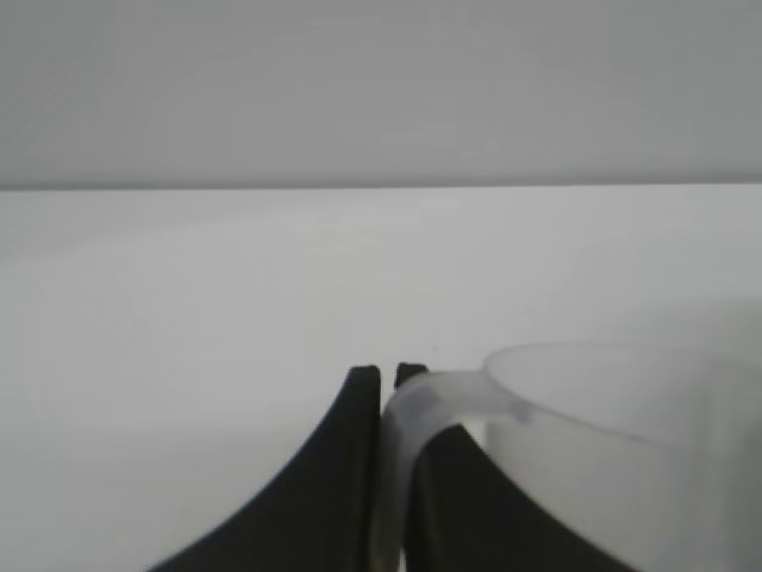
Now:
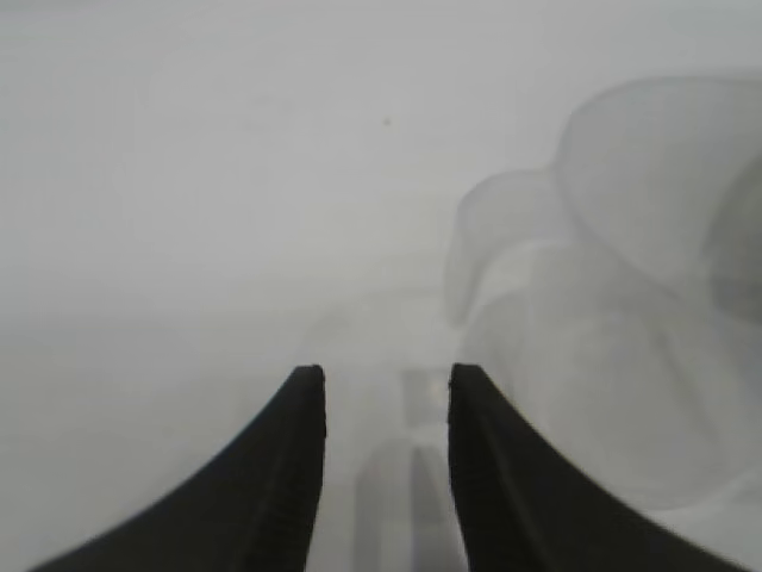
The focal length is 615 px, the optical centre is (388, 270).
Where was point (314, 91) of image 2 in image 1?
[368, 321]
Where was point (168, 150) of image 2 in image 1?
[241, 382]
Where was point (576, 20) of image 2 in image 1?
[603, 249]
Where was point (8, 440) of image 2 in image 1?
out of view
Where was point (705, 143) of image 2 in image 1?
[726, 385]
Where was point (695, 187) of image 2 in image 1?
[717, 435]
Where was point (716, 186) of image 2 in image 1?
[737, 434]
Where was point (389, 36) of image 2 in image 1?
[435, 264]
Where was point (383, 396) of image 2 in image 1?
out of view
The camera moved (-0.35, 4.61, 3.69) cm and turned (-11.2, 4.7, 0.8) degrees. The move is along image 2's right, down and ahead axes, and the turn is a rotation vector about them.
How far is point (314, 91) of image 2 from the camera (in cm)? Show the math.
Same point in image 1: (368, 321)
Lens distortion: small
With the camera's turn undone = (368, 321) rotated by (11.2, -4.7, -0.8) degrees = (317, 201)
Disparity in y = 201 − 91 = 110 px
Pixels from centre = 201 − 270 = -69 px
Depth = (focal length × move down − pixels from centre × move ahead) ÷ disparity = (615 × 4.61 − (-69) × 3.69) ÷ 110 = (2835.15 − (-254.61)) ÷ 110 = 3089.76 ÷ 110 = 28.1 cm
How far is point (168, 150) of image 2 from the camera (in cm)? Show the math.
Same point in image 1: (241, 382)
Lens distortion: small
With the camera's turn undone = (241, 382) rotated by (11.2, -4.7, -0.8) degrees = (190, 264)
Disparity in y = 264 − 150 = 114 px
Pixels from centre = 264 − 270 = -6 px
Depth = (focal length × move down − pixels from centre × move ahead) ÷ disparity = (615 × 4.61 − (-6) × 3.69) ÷ 114 = (2835.15 − (-22.14)) ÷ 114 = 2857.29 ÷ 114 = 25.1 cm
